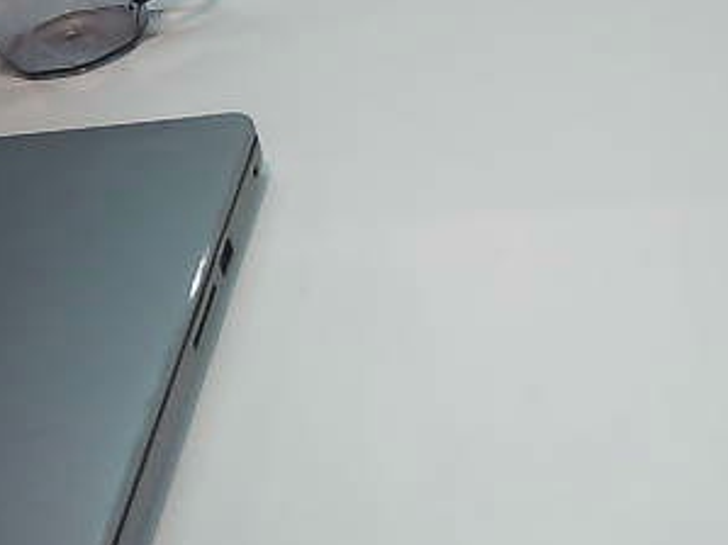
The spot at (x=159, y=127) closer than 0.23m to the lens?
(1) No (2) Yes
1
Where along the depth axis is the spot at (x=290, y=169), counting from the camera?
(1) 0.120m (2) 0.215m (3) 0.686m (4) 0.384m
4
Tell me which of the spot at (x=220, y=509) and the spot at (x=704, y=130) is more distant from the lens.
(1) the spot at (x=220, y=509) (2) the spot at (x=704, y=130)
2
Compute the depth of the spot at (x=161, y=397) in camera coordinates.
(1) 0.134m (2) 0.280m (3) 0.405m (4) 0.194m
2
